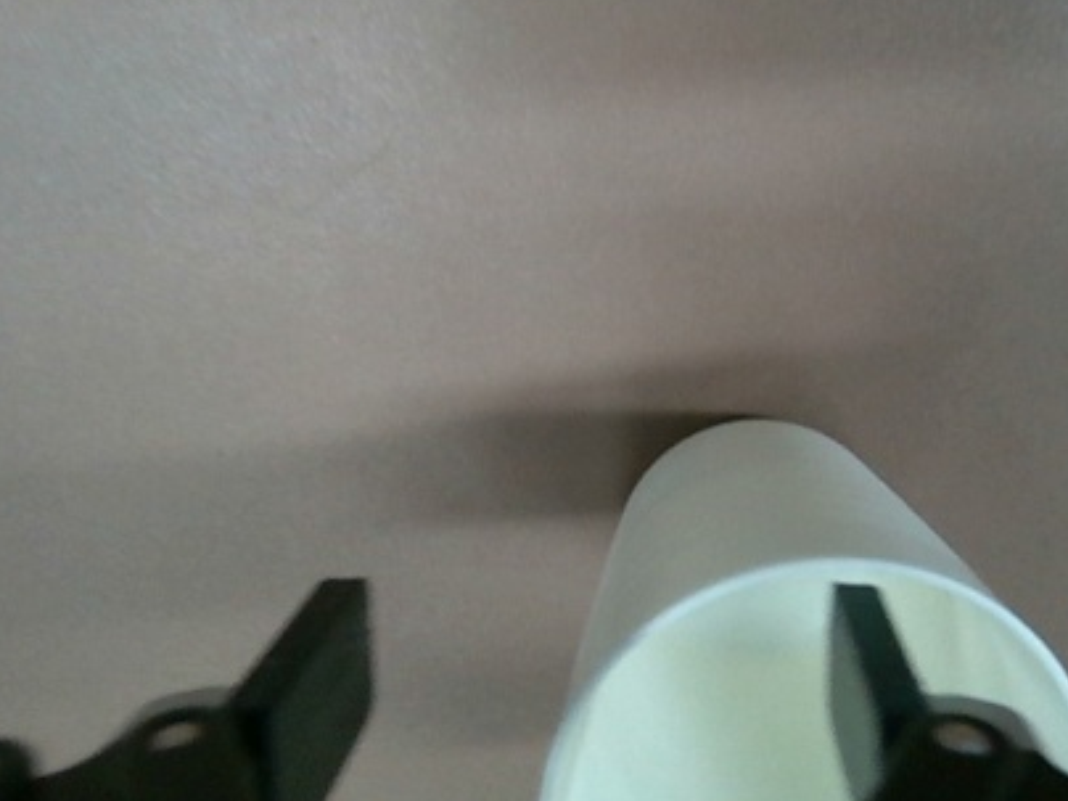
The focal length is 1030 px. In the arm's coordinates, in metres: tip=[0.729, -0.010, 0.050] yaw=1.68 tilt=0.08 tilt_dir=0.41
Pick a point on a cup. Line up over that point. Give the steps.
Cup: at (696, 781)
Where the gripper would land: (597, 657)
Error right in the image: about 0.016 m
Error up in the image: about -0.034 m
Image right, in the arm's axes = (cos(yaw), sin(yaw)) = (cos(1.68), sin(1.68)) = (-0.109, 0.994)
Image up, in the arm's axes = (-sin(yaw), cos(yaw)) = (-0.994, -0.109)
Move = error right * image right + error up * image up = 0.016 * (-0.109, 0.994) + (-0.034) * (-0.994, -0.109) = (0.032, 0.020) m
Target = tip + move = (0.729, -0.010) + (0.032, 0.020) = (0.761, 0.010) m
Length of the move = sqrt(0.032^2 + 0.020^2) = 0.038 m
Lined up before moving (within 0.02 m)? 0.038 >= 0.02, so no
